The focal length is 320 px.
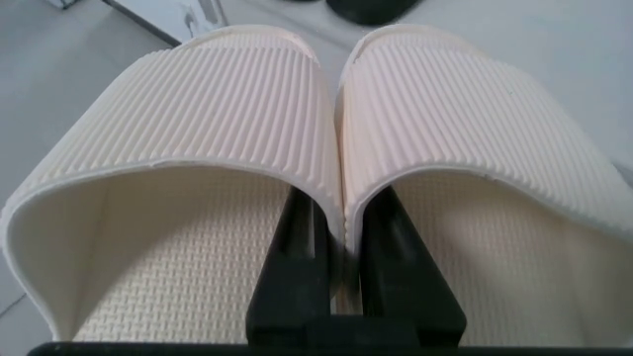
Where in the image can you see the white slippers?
(218, 109)

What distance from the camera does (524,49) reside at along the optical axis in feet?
0.822

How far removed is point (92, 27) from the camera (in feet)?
5.364

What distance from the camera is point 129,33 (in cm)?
156.2

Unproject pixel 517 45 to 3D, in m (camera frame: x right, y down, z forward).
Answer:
(0.162, -0.104, 0.253)

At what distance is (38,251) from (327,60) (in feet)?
0.898

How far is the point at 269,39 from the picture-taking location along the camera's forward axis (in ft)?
0.579

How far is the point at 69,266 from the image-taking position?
0.116 meters

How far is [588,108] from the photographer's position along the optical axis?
0.728 feet

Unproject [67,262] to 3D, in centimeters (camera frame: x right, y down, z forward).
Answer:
(-8.8, 3.1, 11.5)

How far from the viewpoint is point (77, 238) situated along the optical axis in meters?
0.117

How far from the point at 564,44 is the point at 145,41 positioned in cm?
169.1

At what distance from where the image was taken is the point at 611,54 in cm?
24.5
